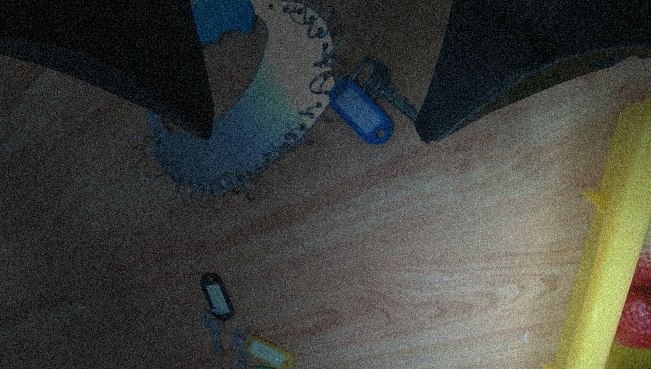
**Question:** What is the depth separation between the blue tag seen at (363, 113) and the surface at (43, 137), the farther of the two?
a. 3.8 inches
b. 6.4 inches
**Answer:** a

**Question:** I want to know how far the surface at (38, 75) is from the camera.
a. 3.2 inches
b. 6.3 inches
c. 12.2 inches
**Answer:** c

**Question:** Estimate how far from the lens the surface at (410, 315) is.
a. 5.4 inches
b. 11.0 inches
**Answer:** b

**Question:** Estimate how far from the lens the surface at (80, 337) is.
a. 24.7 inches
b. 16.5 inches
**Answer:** b

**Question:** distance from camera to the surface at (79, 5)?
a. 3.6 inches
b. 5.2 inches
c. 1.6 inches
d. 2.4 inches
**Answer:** d

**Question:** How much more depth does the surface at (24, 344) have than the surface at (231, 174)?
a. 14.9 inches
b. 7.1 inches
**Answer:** b

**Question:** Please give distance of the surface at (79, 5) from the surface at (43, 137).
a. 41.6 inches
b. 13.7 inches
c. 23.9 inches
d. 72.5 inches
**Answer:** b

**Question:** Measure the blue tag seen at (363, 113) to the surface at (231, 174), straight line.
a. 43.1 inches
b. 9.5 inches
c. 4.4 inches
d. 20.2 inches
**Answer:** c

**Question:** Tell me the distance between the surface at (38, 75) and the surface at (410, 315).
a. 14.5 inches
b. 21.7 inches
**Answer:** a

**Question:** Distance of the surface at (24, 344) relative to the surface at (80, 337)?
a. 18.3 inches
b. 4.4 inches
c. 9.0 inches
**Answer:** b

